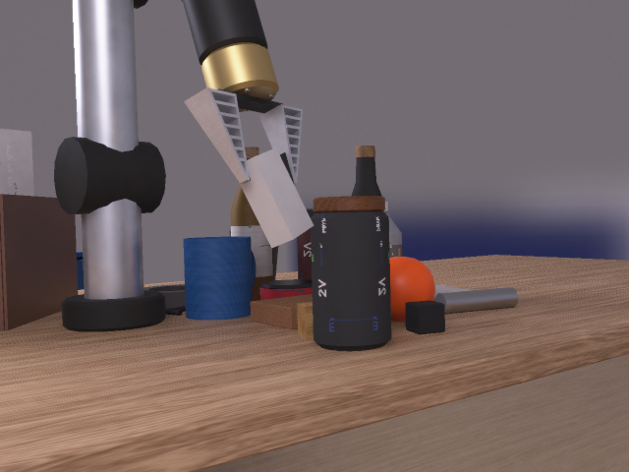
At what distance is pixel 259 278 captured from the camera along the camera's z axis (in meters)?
0.971

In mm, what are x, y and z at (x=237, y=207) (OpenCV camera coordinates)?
(-112, -41, 972)

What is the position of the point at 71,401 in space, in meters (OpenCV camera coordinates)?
(-0.172, 0.117, 0.478)

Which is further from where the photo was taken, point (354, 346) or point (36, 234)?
point (36, 234)

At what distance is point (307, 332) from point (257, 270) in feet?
0.996

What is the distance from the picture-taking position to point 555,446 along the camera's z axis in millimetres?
2083

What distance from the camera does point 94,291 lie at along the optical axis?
2.614ft

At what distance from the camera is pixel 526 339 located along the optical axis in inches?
25.23

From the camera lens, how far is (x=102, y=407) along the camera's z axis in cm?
45.9

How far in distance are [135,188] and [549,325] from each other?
0.505 m

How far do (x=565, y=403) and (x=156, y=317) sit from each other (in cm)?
217.0

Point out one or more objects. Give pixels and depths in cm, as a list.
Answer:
- jar [351,272]: 60.7 cm
- mug [218,277]: 83.4 cm
- block [425,317]: 68.7 cm

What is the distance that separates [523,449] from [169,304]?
1535 mm

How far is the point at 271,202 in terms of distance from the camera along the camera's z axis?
0.580m

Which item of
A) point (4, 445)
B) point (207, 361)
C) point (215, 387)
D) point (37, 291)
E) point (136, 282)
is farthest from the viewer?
point (37, 291)

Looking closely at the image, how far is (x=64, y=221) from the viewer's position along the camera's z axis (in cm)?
98.8

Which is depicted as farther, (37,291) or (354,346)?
(37,291)

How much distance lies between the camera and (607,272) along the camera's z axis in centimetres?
128.2
